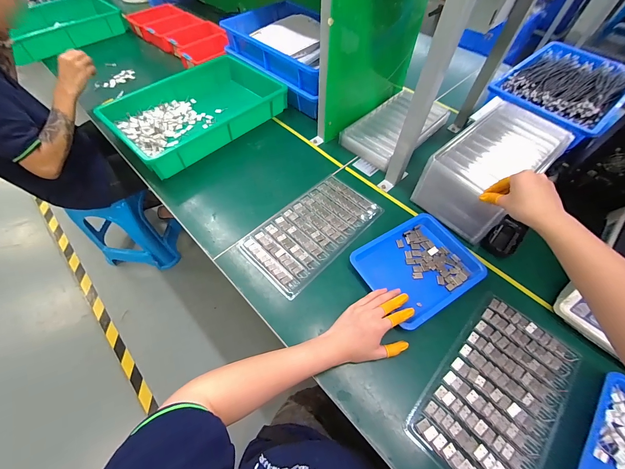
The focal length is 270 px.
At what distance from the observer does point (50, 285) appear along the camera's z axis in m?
1.262

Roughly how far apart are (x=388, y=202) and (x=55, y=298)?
1546 millimetres

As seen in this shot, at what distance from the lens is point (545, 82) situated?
795 mm

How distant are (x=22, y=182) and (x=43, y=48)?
0.545 meters

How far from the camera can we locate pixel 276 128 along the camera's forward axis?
2.585 feet

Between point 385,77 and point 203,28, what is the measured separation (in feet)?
2.334

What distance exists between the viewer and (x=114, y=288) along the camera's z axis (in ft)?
4.243

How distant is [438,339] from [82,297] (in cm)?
153.0

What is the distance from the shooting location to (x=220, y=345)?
1.181 meters

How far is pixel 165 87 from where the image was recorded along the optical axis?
79.8 cm

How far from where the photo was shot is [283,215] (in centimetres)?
59.4

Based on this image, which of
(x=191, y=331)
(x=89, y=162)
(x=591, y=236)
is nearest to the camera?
(x=591, y=236)

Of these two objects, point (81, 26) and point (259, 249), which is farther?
point (81, 26)

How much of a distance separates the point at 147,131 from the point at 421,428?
885 mm

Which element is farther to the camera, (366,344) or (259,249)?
(259,249)

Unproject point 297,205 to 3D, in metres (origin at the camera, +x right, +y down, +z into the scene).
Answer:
(-0.034, -0.066, 0.614)

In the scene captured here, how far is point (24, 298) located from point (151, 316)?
1.892ft

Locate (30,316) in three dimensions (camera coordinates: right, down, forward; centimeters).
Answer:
(-125.0, 36.2, 118.4)

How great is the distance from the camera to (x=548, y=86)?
787 mm

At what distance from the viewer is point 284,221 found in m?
0.586

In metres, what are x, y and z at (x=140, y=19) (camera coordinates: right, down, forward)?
(-0.690, -0.862, 1.075)

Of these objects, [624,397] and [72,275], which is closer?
[624,397]

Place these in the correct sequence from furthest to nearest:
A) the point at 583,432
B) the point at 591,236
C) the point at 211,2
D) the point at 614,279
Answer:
the point at 211,2, the point at 583,432, the point at 591,236, the point at 614,279
